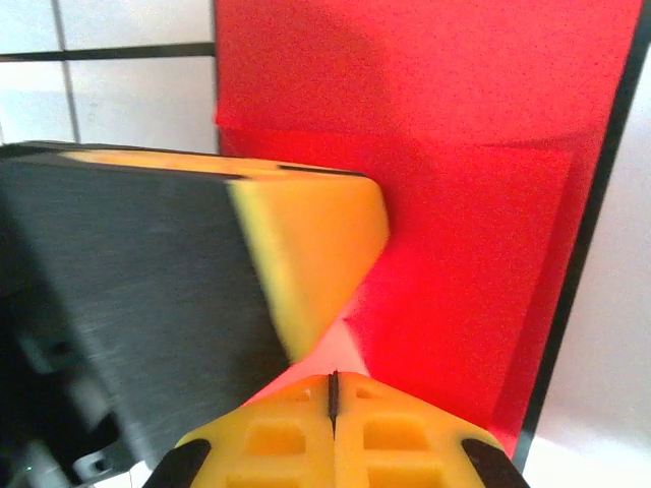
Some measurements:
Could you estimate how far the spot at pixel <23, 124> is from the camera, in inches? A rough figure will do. It's 8in away.
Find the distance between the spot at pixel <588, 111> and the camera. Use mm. About 68mm from the camera.
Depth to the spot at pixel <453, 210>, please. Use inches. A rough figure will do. 3in, roughly.
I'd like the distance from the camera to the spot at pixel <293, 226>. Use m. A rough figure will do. The depth is 0.07m.
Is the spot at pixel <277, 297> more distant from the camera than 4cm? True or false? True.
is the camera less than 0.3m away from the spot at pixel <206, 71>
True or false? True.
